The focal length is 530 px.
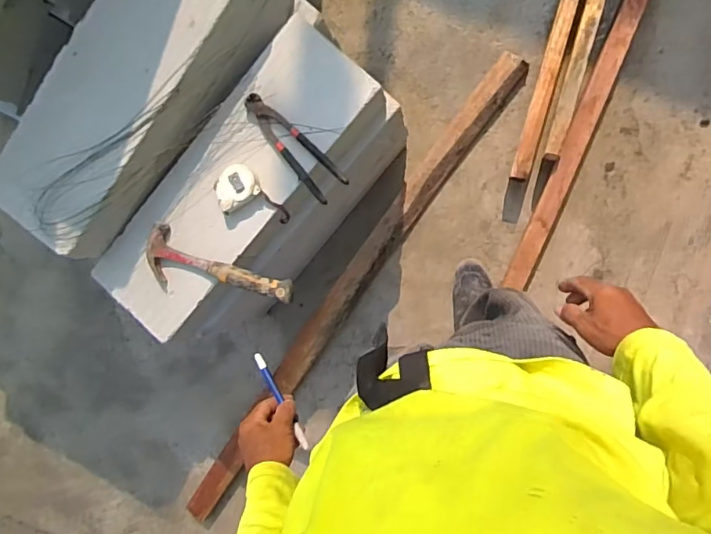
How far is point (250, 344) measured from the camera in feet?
5.194

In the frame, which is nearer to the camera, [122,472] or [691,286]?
[691,286]

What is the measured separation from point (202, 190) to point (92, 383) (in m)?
0.979

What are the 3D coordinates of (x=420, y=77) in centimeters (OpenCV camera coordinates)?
(17.2, -49.7, 140.6)

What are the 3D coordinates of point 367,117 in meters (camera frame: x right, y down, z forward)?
(0.022, -0.268, 0.960)

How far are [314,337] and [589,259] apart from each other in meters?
0.731

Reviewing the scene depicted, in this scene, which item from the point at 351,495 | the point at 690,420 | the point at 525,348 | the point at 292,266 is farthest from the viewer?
the point at 292,266

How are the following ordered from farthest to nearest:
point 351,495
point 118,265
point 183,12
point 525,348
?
point 118,265 → point 183,12 → point 525,348 → point 351,495

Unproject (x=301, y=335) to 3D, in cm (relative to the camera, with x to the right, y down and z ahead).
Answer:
(-14.8, 18.7, 144.0)

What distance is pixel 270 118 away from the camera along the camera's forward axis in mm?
918

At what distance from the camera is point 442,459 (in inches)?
13.30

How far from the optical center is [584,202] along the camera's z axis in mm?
1323

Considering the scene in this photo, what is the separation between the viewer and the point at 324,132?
0.911 m

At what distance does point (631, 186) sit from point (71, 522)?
192.0 centimetres

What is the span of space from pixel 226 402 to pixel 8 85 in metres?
1.002

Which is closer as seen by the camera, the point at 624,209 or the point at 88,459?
the point at 624,209

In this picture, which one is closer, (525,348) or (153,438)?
(525,348)

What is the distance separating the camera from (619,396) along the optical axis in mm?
499

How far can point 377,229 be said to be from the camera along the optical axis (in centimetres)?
138.3

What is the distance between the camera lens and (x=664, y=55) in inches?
50.91

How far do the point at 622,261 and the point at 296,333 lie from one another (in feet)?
2.813

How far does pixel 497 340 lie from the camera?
65.1 cm

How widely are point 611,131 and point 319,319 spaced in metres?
0.877
